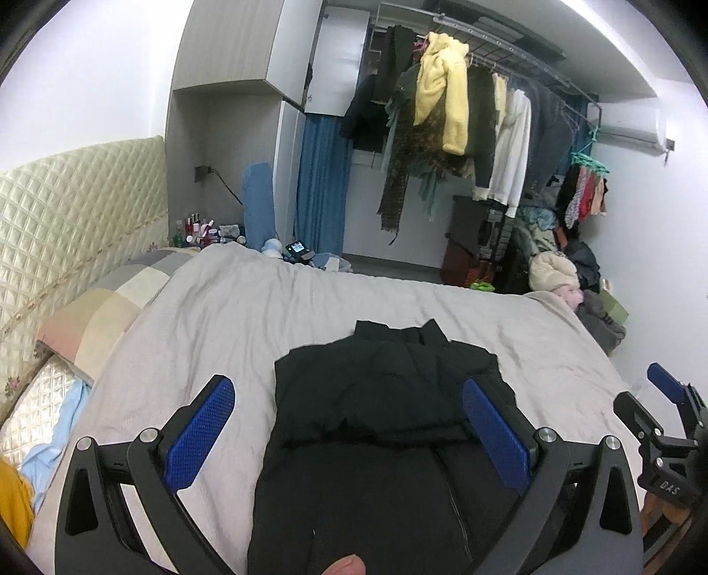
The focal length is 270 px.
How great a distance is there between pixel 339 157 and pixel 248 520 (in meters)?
2.200

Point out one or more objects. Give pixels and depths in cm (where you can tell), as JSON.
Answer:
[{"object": "black puffy jacket", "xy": [381, 425], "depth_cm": 37.6}, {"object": "grey bed cover", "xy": [213, 310], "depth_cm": 68.4}, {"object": "quilted cream headboard", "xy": [75, 212]}]

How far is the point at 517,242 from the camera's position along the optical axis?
179.9cm

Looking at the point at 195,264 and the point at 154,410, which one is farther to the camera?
the point at 195,264

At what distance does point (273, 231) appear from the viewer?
4.535 ft

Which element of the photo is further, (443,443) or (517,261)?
(517,261)

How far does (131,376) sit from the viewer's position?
407mm

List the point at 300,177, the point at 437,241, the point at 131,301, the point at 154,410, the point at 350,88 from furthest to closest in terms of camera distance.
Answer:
1. the point at 437,241
2. the point at 300,177
3. the point at 350,88
4. the point at 131,301
5. the point at 154,410

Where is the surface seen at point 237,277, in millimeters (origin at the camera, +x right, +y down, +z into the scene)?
(-364, -64, 844)

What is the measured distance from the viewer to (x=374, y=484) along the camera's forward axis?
336 millimetres

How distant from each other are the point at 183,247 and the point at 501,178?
1.724m

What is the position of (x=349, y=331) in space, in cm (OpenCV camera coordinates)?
(0.3, 8.9, 73.0)

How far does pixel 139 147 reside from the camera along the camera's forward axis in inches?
26.83

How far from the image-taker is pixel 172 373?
1.510ft

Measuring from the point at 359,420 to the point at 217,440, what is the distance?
24.9cm

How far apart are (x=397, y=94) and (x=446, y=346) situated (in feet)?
4.260

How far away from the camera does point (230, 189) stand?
4.380 feet

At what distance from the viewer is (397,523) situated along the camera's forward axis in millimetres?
274
